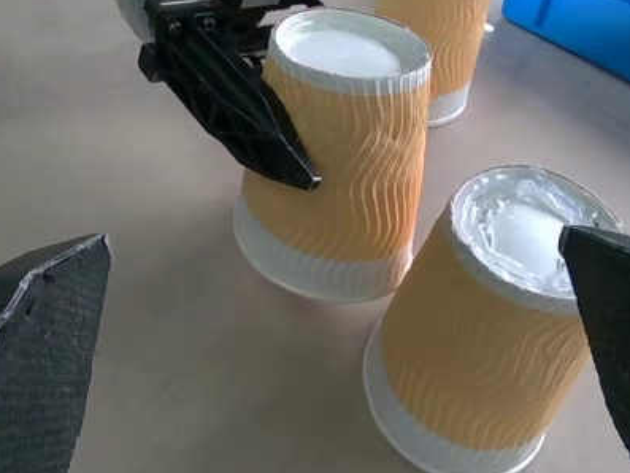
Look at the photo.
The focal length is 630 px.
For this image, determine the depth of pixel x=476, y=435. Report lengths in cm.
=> 20.8 centimetres
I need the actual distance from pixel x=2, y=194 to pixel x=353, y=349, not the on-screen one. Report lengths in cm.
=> 16.4 centimetres
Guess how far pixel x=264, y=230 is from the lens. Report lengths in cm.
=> 23.0 centimetres
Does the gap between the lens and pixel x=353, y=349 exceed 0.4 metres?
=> no
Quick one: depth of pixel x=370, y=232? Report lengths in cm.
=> 22.3 centimetres
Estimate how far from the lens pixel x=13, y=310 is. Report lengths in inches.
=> 2.7 inches
